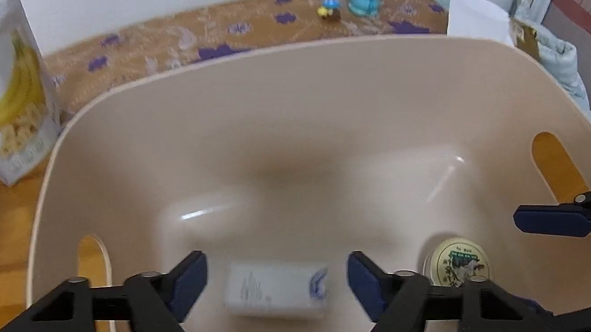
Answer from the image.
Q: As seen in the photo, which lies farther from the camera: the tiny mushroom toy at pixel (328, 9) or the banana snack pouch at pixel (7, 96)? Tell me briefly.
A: The tiny mushroom toy, by depth.
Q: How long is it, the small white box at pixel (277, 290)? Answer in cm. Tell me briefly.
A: Probably 6.3 cm.
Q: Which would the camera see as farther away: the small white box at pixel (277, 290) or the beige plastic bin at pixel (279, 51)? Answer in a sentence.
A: The more distant is the small white box.
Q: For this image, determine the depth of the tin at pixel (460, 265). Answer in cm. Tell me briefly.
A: Estimated at 19.2 cm.
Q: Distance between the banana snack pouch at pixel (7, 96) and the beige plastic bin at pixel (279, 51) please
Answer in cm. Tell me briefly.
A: Roughly 25.1 cm in a straight line.
